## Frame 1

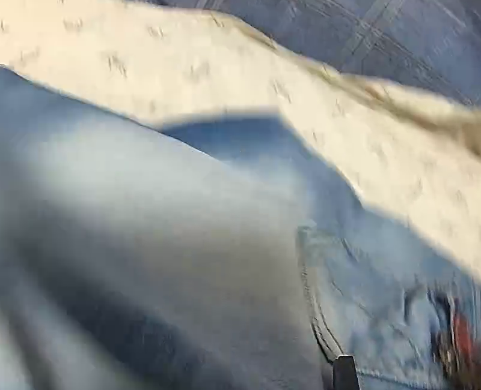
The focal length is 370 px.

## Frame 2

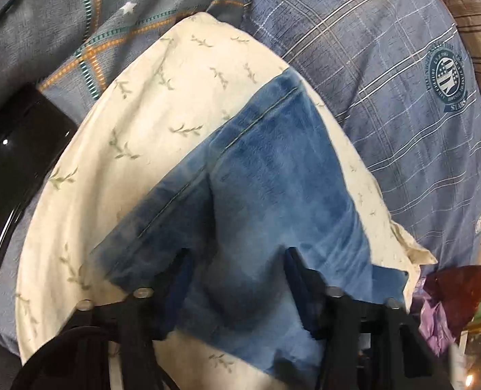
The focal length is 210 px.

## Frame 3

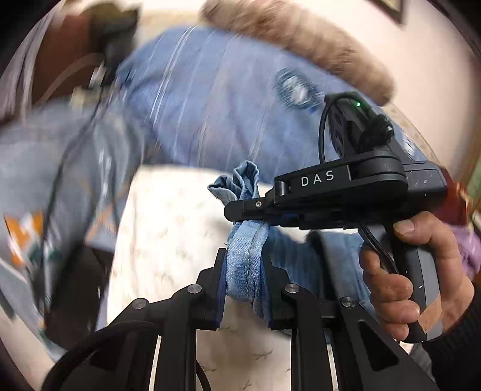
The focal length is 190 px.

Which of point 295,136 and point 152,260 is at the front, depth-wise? Point 152,260
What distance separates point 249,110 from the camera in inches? 19.5 in
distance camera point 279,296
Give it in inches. 3.1 in
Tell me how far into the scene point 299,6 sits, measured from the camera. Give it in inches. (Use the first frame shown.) 12.1 in
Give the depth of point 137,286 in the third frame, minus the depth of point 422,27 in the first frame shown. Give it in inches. -3.9 in
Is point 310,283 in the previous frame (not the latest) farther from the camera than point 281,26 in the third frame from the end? No
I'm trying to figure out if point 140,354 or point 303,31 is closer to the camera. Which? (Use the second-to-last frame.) Point 140,354
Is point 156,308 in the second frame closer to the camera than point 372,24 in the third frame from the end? Yes
